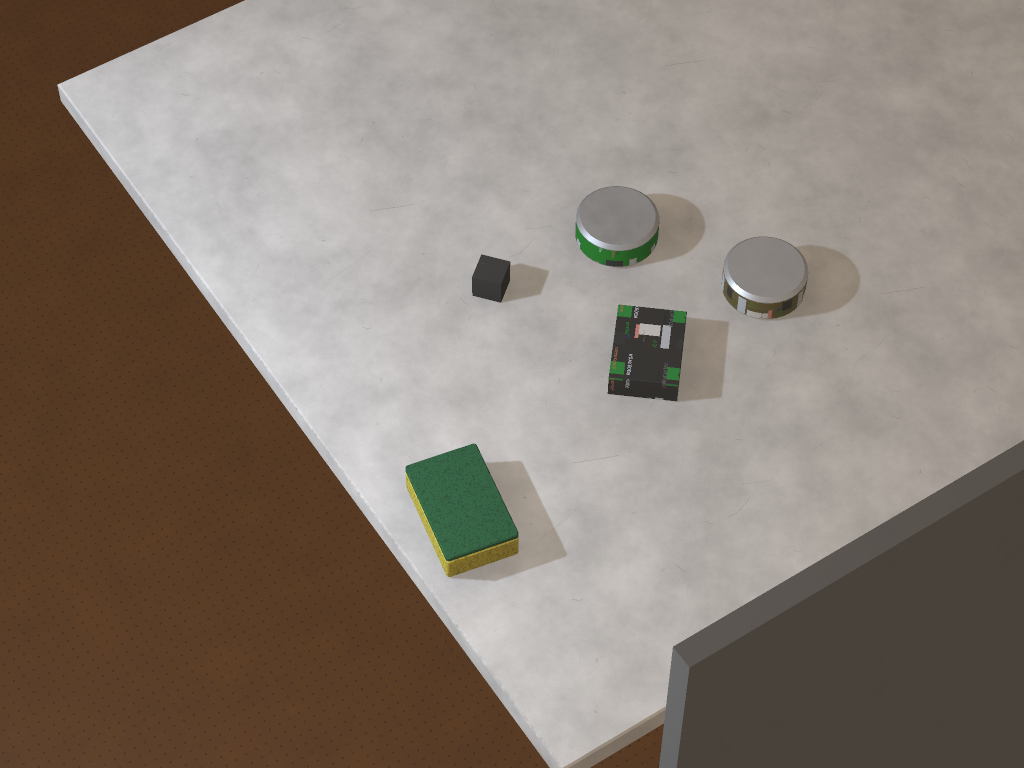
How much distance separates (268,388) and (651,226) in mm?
1052

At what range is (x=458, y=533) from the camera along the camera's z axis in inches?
86.88

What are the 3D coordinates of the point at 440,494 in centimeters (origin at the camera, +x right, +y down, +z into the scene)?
(-6.7, 10.3, 223.2)

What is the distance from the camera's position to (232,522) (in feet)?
10.54

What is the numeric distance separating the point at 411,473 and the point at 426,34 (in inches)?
23.73

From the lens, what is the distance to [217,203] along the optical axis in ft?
8.15

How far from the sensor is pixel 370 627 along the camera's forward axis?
10.229 feet

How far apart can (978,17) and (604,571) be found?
83.4cm

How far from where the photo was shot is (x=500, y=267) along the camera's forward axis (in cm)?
239.5

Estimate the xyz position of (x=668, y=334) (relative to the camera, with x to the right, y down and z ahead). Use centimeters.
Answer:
(15.4, -4.9, 234.9)

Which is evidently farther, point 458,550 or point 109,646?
point 109,646

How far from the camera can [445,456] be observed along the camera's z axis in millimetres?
2257

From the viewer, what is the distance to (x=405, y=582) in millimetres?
3158

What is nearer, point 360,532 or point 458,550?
point 458,550

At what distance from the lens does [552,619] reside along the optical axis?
2.19 meters

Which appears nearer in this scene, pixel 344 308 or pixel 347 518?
pixel 344 308

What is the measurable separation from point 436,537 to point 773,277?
1.476 feet
